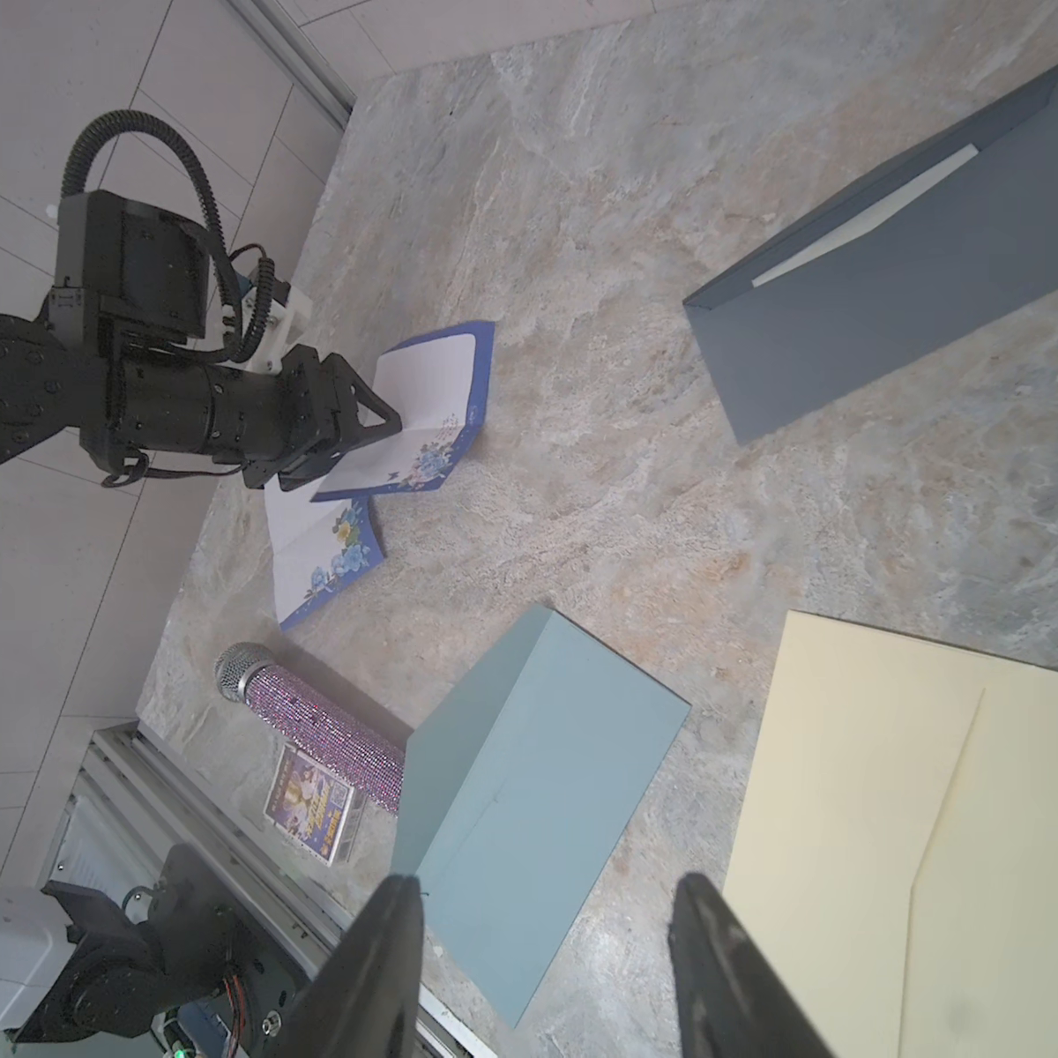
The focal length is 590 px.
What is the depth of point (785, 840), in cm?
31.8
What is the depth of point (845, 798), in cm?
30.8
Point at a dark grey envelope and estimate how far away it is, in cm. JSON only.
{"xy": [1056, 200], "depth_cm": 31.6}
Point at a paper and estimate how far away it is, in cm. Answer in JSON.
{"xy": [933, 897], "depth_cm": 28.2}
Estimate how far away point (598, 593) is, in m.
0.403
